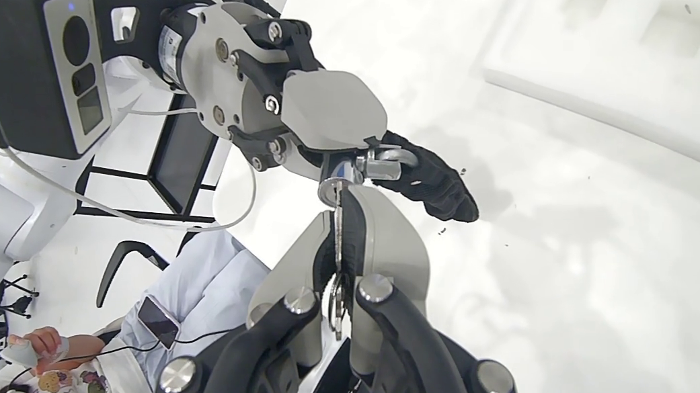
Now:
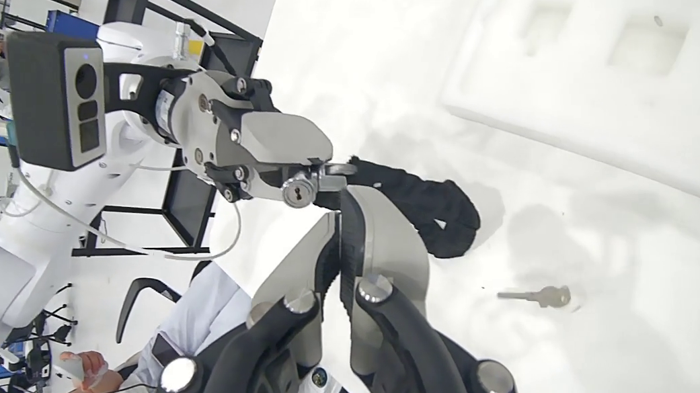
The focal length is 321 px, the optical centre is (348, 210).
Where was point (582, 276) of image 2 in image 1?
[602, 235]
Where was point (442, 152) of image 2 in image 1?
[473, 118]
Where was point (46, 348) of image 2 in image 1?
[3, 319]
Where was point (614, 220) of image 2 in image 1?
[634, 185]
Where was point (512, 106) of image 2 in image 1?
[551, 74]
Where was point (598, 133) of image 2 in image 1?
[629, 103]
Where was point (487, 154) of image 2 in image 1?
[518, 121]
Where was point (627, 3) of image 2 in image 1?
out of view
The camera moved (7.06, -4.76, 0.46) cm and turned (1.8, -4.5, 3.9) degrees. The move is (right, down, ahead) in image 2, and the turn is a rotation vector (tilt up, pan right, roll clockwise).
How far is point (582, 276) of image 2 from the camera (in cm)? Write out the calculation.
Same point in image 1: (602, 235)
Lens distortion: too large to triangulate
Depth by eye ≈ 29.8 cm
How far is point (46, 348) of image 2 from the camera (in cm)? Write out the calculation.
Same point in image 1: (3, 319)
Lens distortion: too large to triangulate
Depth by eye ≈ 416.9 cm
